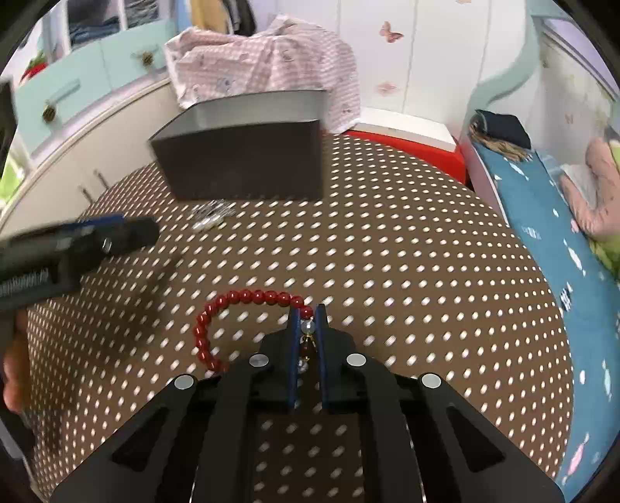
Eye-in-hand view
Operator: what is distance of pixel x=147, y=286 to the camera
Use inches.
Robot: ~5.7 inches
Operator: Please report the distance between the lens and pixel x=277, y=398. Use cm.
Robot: ~6.5 centimeters
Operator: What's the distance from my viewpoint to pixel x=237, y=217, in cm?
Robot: ~18.1 centimeters
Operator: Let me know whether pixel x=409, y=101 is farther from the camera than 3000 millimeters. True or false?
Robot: false
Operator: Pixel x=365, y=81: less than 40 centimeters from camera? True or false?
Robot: false
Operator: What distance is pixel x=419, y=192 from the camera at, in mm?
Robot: ~191 millimeters
